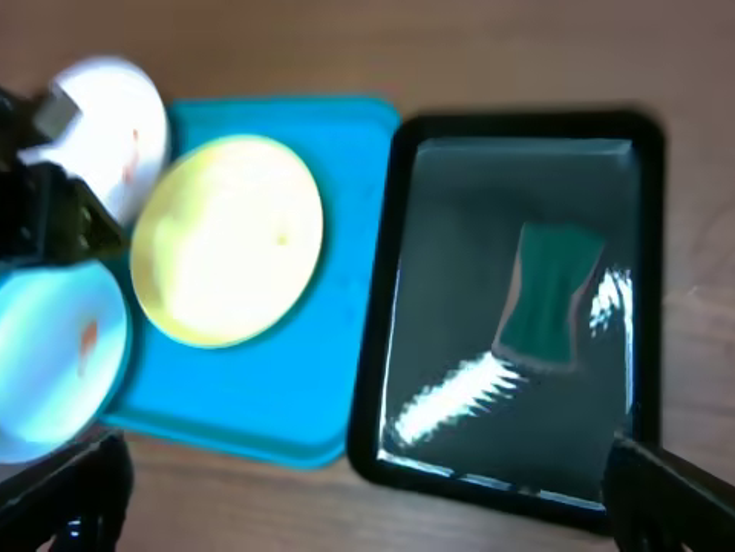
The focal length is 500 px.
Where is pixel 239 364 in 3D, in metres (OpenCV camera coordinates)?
(-0.107, 0.073, 0.414)

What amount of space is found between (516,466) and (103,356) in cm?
35.8

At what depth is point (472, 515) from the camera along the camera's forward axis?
33.6 centimetres

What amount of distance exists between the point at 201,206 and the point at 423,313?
234 mm

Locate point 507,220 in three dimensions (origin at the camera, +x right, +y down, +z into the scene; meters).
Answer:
(0.107, -0.043, 0.381)

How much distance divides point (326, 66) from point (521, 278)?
27.9cm

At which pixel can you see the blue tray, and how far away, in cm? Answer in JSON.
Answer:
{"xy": [345, 230], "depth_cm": 41.8}

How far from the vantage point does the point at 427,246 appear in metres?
0.39

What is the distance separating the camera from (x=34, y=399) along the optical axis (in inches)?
17.71

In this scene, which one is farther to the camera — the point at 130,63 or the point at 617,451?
the point at 130,63

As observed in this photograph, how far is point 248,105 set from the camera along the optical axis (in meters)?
0.47

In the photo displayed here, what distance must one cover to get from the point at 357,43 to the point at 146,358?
351 mm

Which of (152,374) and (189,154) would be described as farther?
(189,154)

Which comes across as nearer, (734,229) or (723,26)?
(734,229)

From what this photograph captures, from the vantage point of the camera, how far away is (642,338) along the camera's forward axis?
33.3 cm

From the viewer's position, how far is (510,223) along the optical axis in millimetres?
379

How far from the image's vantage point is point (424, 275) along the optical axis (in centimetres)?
38.8

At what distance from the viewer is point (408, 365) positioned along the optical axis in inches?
14.69
